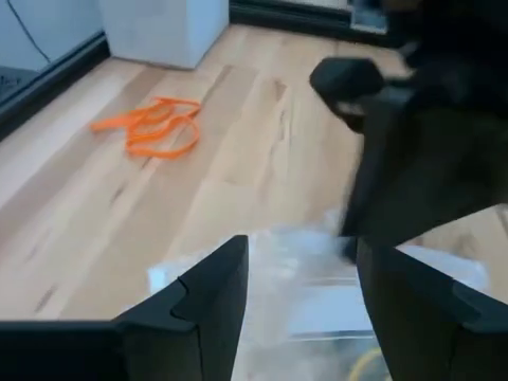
I want to know the distance between the gripper fingertips and the white box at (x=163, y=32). Use inches. Answer in JSON. Answer: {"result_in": 13.8}
